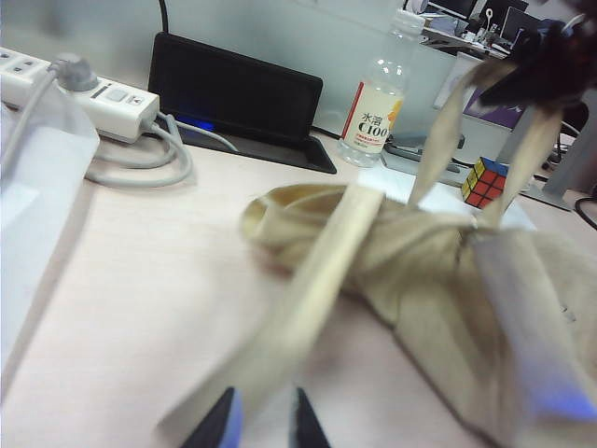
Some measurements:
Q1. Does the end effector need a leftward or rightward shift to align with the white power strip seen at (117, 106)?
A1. left

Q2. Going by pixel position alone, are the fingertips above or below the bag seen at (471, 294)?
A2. below

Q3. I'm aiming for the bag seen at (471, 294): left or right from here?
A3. right

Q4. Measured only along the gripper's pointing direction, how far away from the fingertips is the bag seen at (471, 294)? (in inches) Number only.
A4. 7.1

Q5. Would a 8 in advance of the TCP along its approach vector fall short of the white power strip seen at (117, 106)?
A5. yes

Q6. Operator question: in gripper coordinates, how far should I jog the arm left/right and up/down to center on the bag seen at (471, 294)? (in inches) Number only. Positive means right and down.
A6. (5.0, 4.4)

